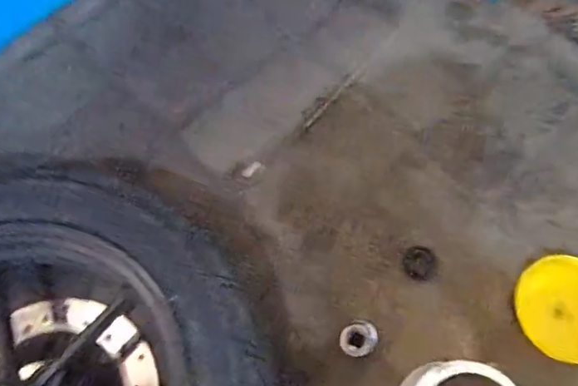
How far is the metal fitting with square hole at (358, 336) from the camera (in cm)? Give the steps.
Edges: (338, 338), (378, 338)
Actual size ≈ 3.9 cm
Size in the image = 378 - 338 = 40 px
Focal length ≈ 500 px
Distance = focal length · actual size / size in the image = 500 · 3.9 / 40 = 48.8 cm
